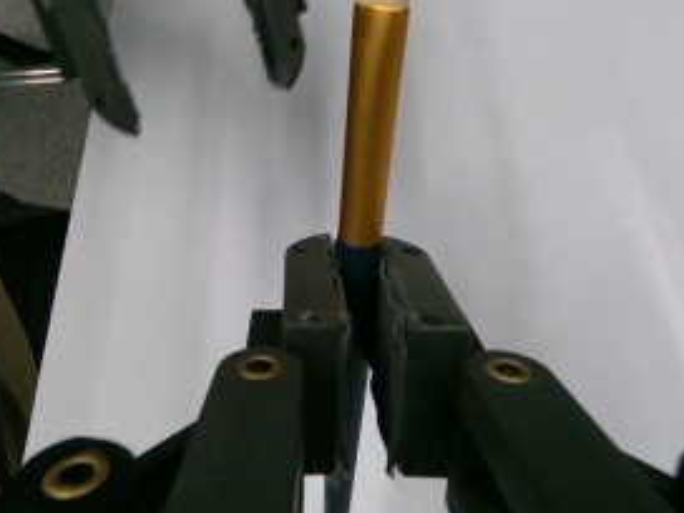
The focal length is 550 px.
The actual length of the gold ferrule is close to 0.036 metres.
